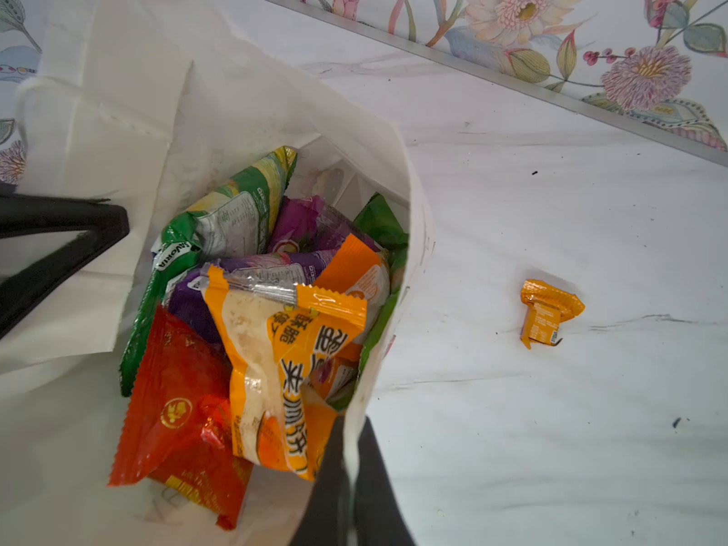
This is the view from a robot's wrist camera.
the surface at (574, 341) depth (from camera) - 391 mm
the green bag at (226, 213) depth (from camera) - 175 mm
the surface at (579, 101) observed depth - 475 mm
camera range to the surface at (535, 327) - 379 mm
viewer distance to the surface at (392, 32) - 511 mm
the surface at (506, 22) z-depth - 431 mm
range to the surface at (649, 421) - 373 mm
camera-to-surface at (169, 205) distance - 168 mm
